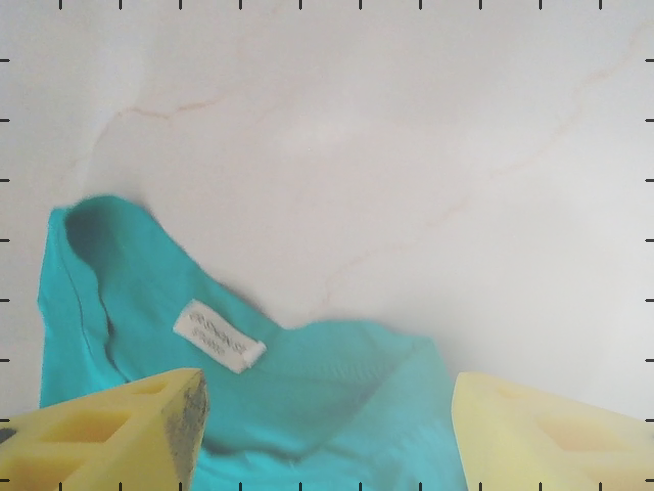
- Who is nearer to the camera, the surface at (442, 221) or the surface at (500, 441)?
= surface at (500, 441)
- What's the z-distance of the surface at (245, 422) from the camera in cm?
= 14.9
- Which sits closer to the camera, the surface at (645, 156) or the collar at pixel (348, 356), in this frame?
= surface at (645, 156)
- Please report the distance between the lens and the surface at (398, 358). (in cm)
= 14.4
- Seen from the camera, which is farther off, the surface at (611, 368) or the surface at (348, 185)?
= surface at (348, 185)
